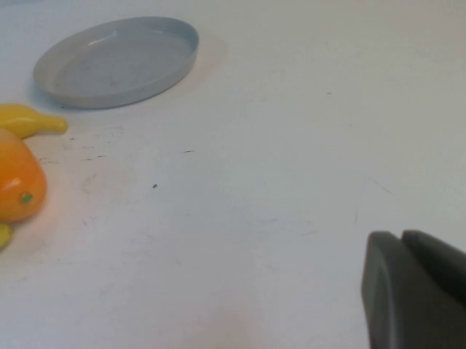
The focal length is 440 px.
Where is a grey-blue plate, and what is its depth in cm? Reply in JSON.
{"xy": [117, 61], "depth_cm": 50.0}
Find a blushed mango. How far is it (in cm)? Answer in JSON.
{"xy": [18, 185], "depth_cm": 29.5}
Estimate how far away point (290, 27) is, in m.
0.528
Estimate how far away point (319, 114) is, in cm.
38.8
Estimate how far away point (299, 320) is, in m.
0.243
